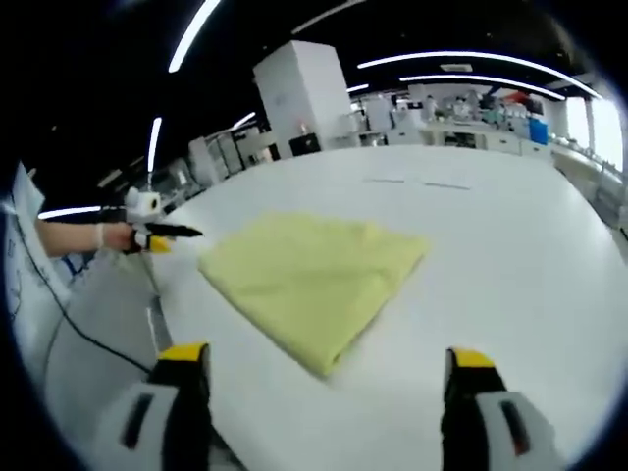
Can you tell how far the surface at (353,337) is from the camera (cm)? 17.4 cm.
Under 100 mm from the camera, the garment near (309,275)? No.
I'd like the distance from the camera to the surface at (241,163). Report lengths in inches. Maybe 220.2 in.
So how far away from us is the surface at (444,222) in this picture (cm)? Around 28.9 cm.
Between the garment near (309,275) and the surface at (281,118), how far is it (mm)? Close to 3293 mm.
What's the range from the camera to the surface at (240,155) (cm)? The camera is 547.7 cm from the surface at (240,155).
